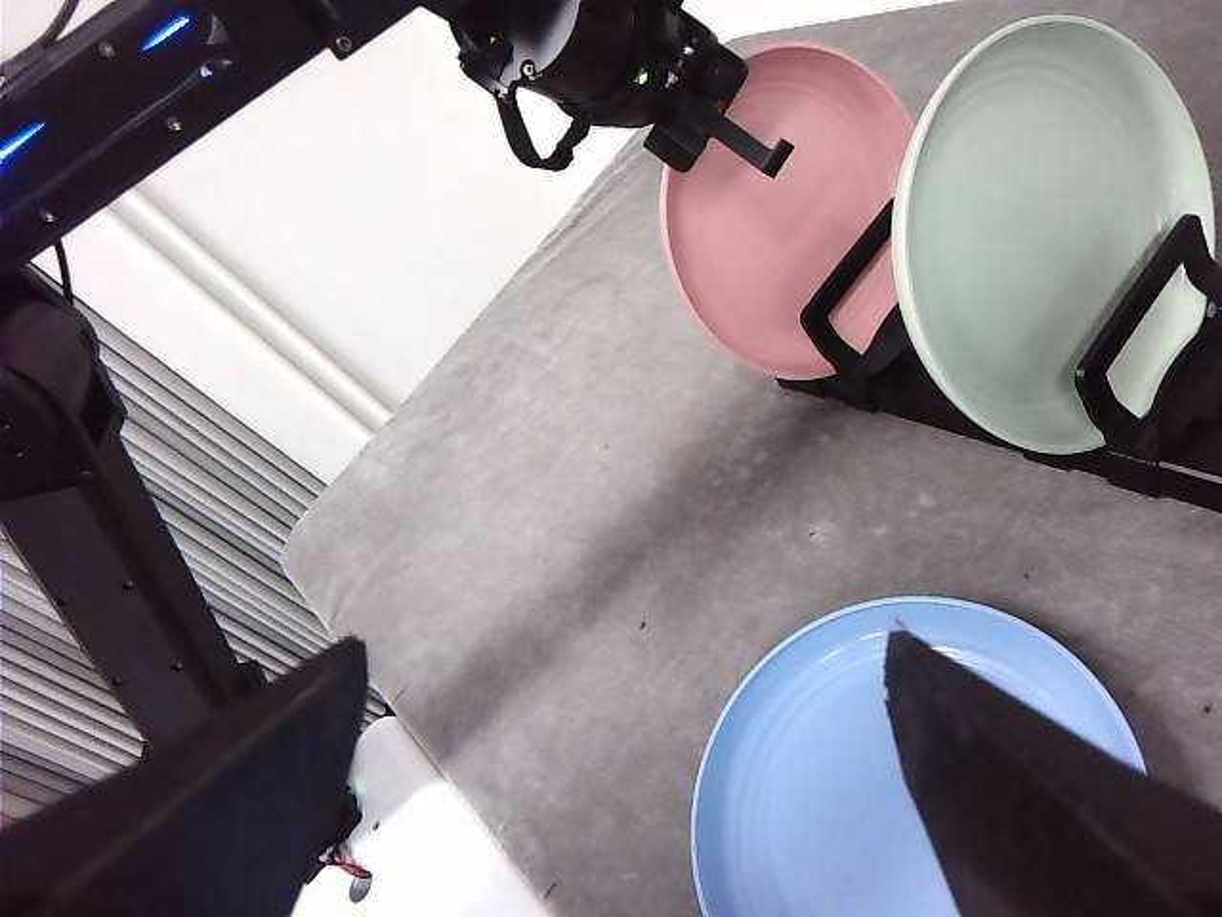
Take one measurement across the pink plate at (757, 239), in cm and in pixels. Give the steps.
Real span ≈ 18.8 cm
Opposite edges: (723, 345), (826, 47)
Apparent span = √((826 − 723)² + (345 − 47)²) = 315 px
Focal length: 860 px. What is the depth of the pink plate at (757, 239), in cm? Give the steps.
Distance = focal length × real span ÷ apparent span = 860 × 18.8 ÷ 315 = 51.3 cm
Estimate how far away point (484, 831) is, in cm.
52.5
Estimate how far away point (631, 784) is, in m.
0.48
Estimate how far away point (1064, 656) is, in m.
0.36
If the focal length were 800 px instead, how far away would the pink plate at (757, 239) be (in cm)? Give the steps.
Distance = focal length × real span ÷ apparent span = 800 × 18.8 ÷ 315 = 47.7 cm
